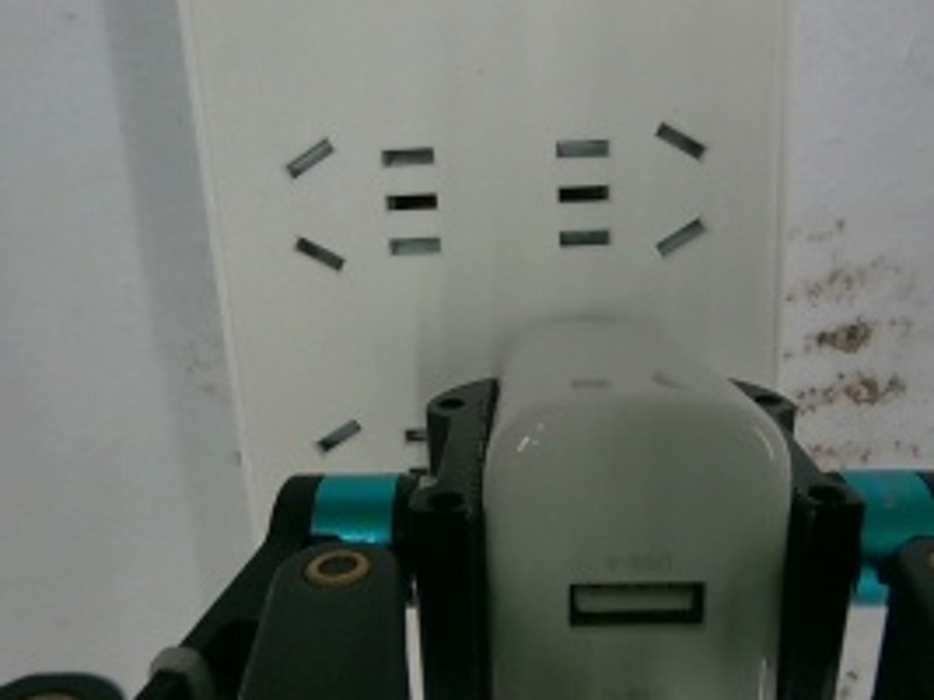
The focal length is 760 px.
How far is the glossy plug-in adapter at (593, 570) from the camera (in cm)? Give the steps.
Actual size ≈ 2.9 cm
Edges: (487, 570), (781, 570)
Size in the image = 781 - 487 = 294 px
Depth = focal length * actual size / size in the image = 760 * 2.9 / 294 = 7.5 cm
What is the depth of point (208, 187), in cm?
11.0
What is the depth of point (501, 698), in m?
0.081
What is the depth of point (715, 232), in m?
0.112
